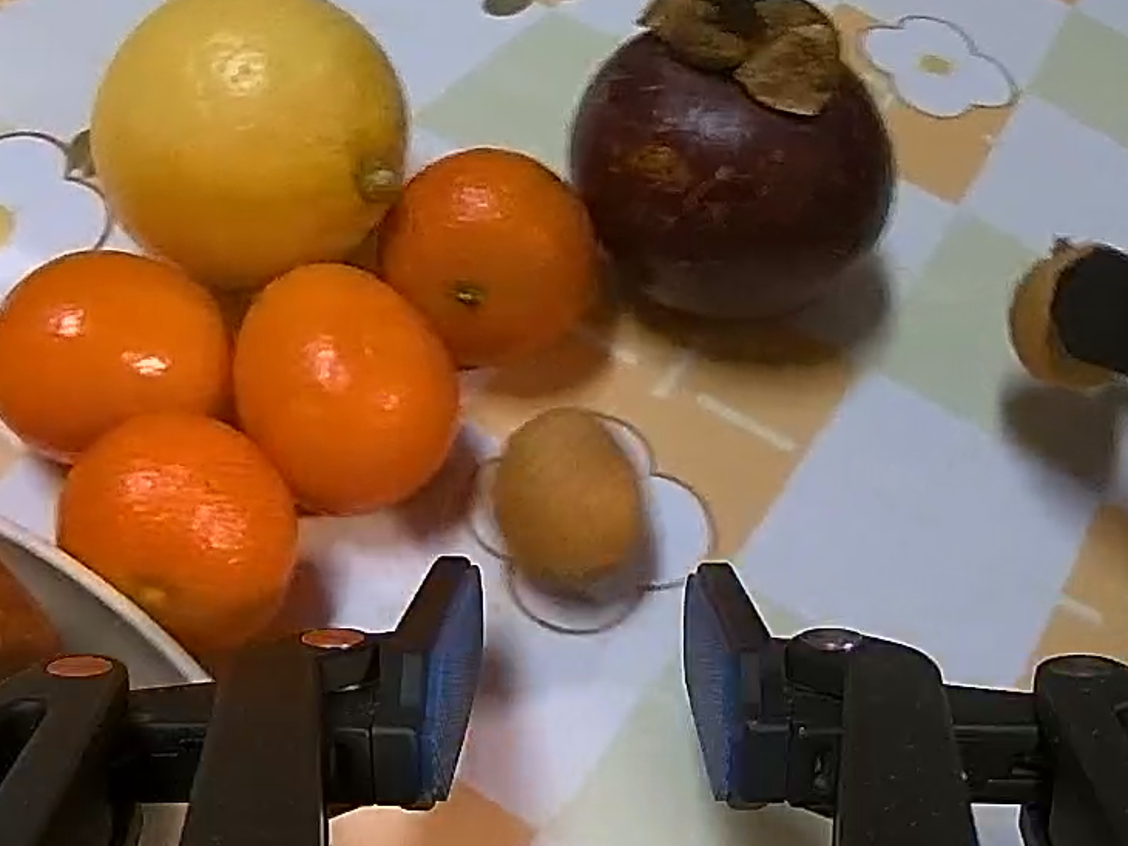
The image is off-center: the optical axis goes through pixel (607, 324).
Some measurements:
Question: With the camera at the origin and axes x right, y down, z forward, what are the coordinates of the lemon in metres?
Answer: (-0.053, -0.029, 0.179)

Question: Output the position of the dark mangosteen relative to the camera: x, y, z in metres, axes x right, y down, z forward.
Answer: (0.026, -0.023, 0.190)

